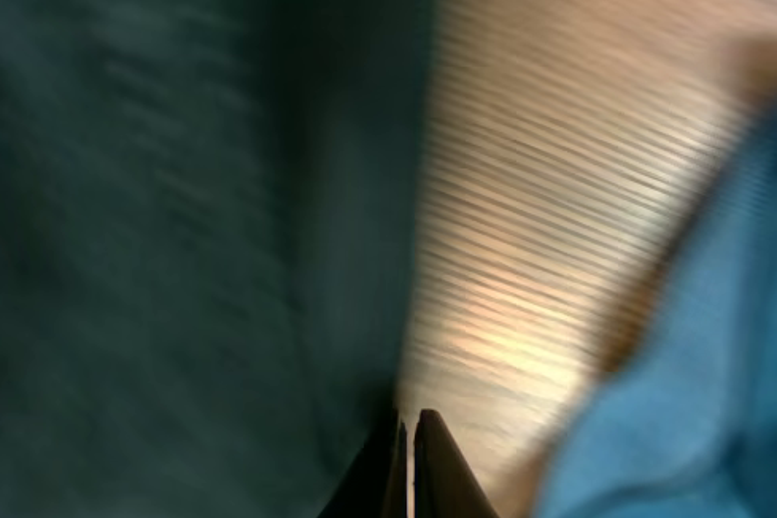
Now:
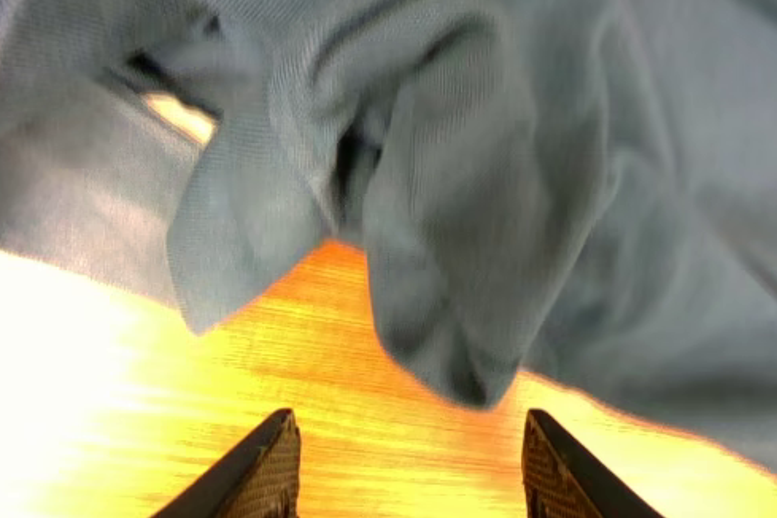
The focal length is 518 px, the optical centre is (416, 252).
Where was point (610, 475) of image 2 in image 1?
on the gripper
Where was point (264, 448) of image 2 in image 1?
on the gripper
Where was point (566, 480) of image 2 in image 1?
on the gripper
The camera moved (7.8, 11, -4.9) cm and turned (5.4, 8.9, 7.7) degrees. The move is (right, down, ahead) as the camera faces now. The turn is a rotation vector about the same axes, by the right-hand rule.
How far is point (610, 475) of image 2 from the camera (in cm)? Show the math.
Same point in image 1: it moves with the camera, so can't triangulate
Depth by eye ≈ 6.7 cm
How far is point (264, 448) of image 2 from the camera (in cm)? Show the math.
Same point in image 1: it moves with the camera, so can't triangulate
Depth by eye ≈ 7.5 cm
